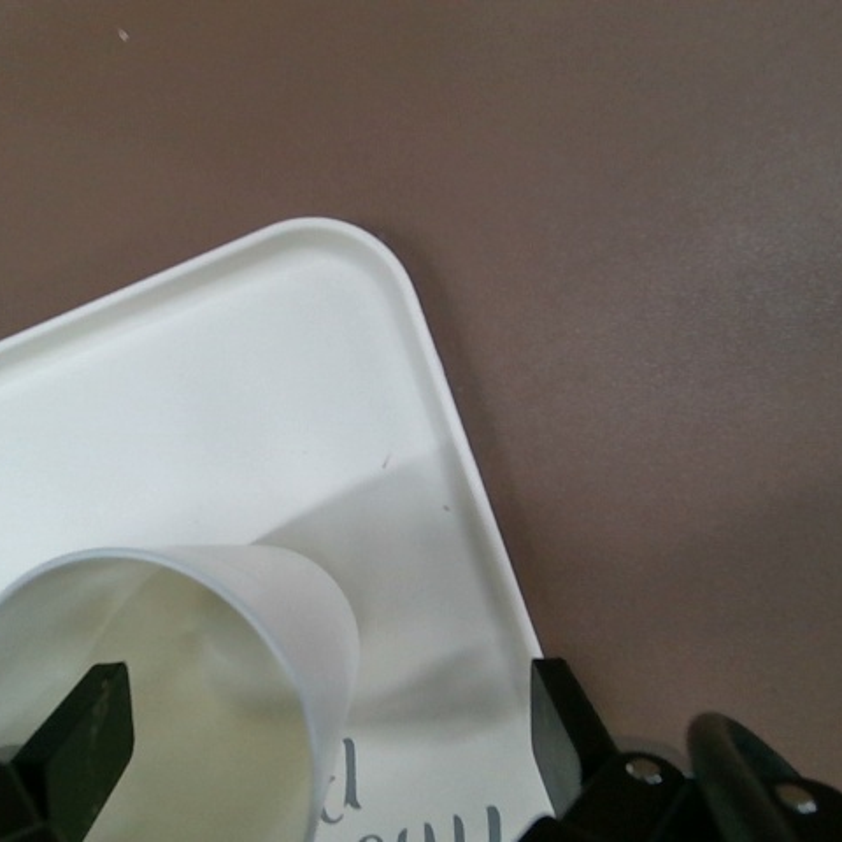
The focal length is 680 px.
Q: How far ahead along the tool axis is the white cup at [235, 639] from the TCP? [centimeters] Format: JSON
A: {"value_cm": 4.0}
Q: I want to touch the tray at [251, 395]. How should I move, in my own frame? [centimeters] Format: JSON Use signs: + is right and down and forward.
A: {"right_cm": -2.6, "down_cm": -6.3, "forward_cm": 5.4}
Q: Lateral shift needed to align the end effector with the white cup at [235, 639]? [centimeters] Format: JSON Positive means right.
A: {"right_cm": -3.1}
